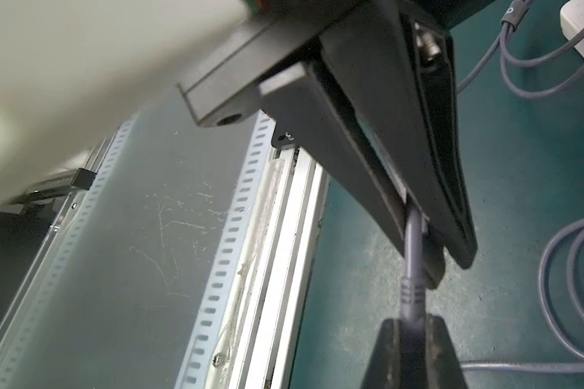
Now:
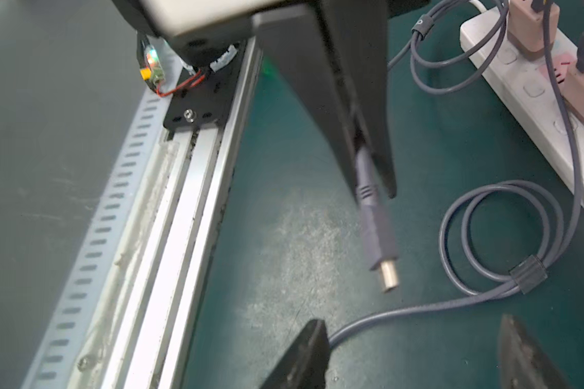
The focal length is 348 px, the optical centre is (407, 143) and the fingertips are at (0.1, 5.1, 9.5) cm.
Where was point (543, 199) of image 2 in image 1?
out of view
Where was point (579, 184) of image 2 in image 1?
out of view
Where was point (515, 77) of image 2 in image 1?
out of view
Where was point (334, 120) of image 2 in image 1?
[370, 186]
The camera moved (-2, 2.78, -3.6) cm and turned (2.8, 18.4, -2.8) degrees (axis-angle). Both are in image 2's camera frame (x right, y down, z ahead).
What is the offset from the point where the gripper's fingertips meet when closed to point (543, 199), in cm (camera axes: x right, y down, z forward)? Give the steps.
Same point in image 1: out of view, so can't triangulate
Estimated depth ≈ 29.4 cm
Right of the camera ≈ 11.4 cm
Down from the camera ≈ 4.4 cm
From the fingertips = (right, down, depth) − fingertips = (11.4, 4.4, 29.4) − (0.1, 5.1, 9.5) = (11.3, -0.7, 19.9) cm
If I closed now, would that point be between the fingertips? no
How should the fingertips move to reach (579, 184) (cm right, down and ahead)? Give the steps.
Same point in image 1: out of view, so can't triangulate
Estimated depth ≈ 26.4 cm
Right of the camera ≈ 13.0 cm
Down from the camera ≈ 2.9 cm
From the fingertips = (right, down, depth) − fingertips = (13.0, 2.9, 26.4) − (0.1, 5.1, 9.5) = (12.9, -2.2, 16.9) cm
If I closed now, would that point be between the fingertips? no
